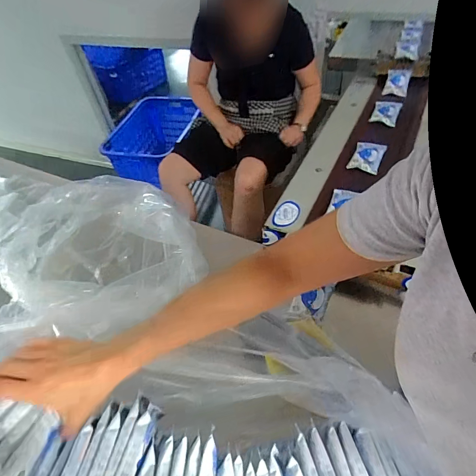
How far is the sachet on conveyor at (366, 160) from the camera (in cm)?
94.5
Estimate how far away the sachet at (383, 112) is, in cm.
108.4
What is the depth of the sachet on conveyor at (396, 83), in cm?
118.4
